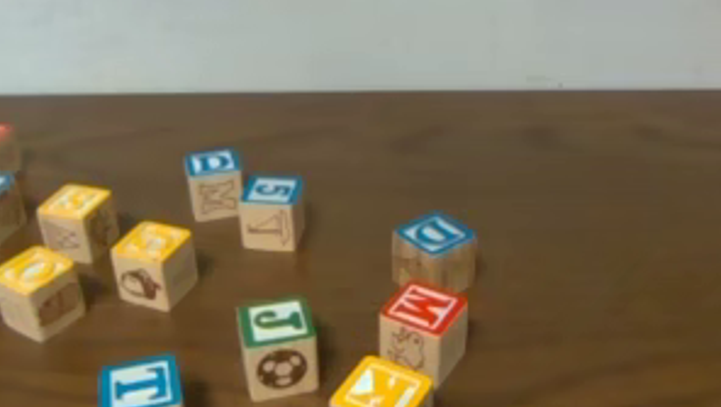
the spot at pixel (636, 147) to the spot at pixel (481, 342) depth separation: 6.5 inches
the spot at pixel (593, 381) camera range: 13.5 inches
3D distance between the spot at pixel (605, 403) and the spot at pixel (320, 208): 8.1 inches
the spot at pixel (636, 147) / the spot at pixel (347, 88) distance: 8.7 inches
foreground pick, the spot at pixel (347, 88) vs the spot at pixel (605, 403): the spot at pixel (605, 403)
